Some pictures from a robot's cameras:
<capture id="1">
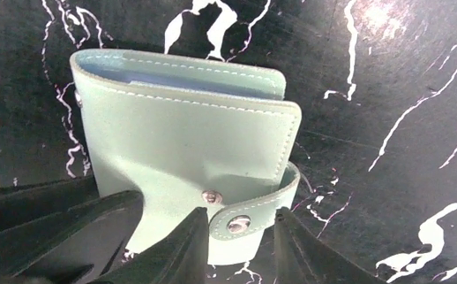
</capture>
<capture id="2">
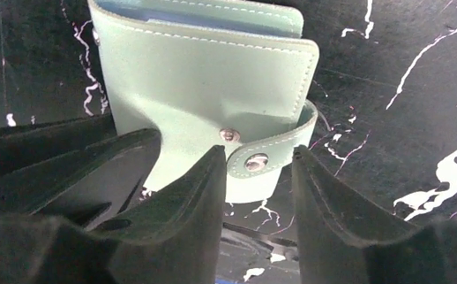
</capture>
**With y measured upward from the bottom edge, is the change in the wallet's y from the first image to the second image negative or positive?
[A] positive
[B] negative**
A

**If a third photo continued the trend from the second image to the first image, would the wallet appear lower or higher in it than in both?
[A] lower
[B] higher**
A

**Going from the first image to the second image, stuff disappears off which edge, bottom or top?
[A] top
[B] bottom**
A

